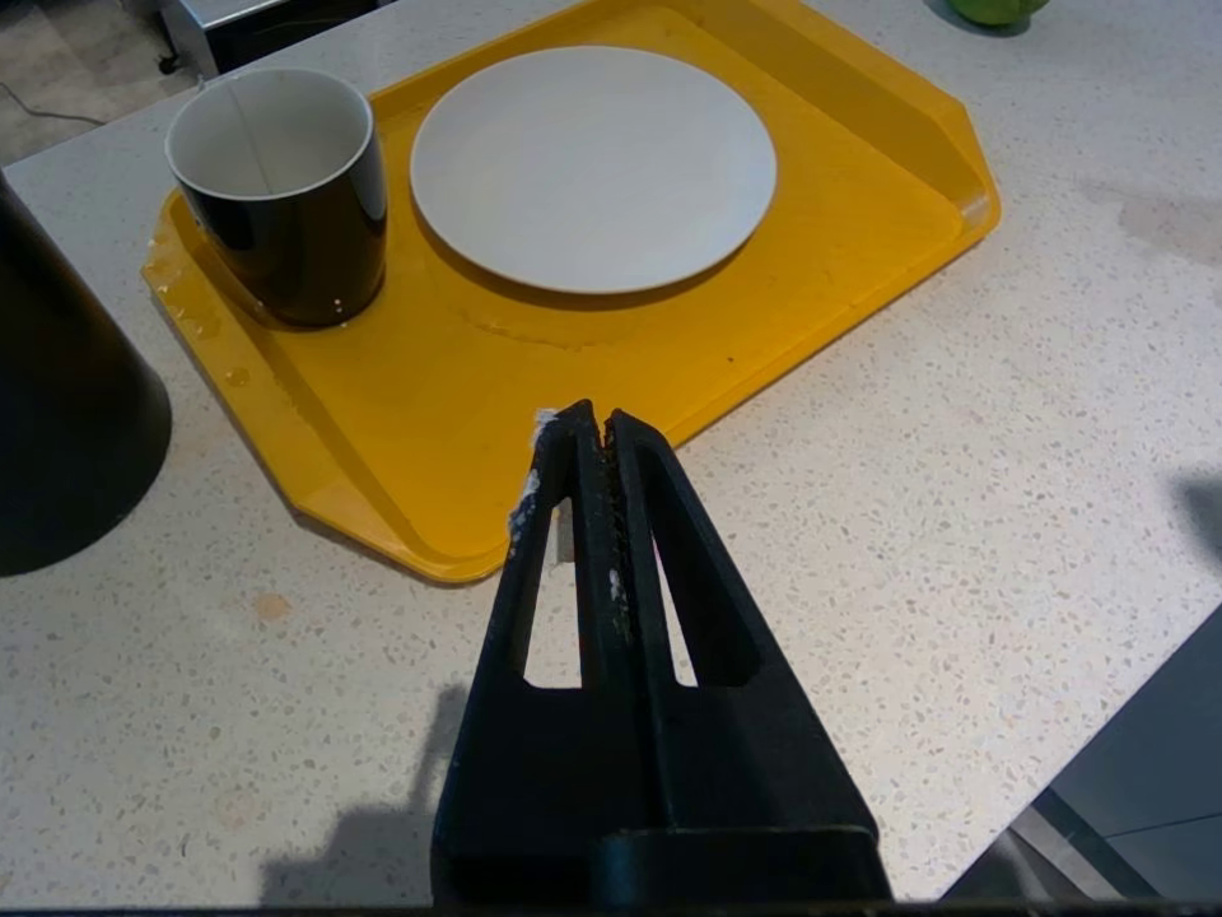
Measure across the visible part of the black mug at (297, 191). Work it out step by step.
True span: about 8.3 cm
Edges: (209, 236), (380, 151)
Span in the image = sqrt((380 - 209)^2 + (236 - 151)^2) = 191 px
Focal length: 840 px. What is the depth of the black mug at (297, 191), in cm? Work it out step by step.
Distance from the camera = focal length * true span / span in the image = 840 * 8.3 / 191 = 36.5 cm
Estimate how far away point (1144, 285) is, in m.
0.439
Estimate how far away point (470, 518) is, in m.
0.369
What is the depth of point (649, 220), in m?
0.448
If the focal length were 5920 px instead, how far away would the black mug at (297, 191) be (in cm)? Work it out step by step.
Distance from the camera = focal length * true span / span in the image = 5920 * 8.3 / 191 = 257.3 cm
